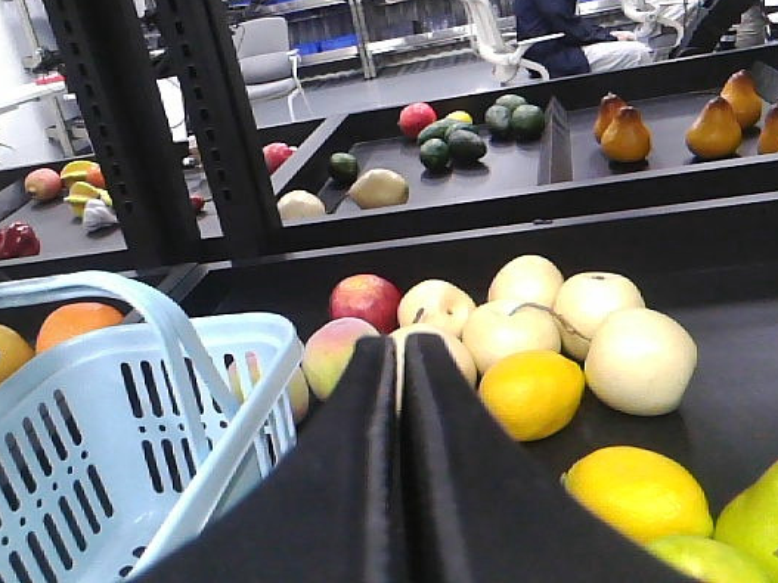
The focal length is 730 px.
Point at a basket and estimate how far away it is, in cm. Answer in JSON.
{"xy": [99, 458], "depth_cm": 54.1}
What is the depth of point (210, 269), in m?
0.875
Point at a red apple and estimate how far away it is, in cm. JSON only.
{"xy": [418, 114], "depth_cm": 152.9}
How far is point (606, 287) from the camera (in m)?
0.637
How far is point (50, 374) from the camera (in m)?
0.514
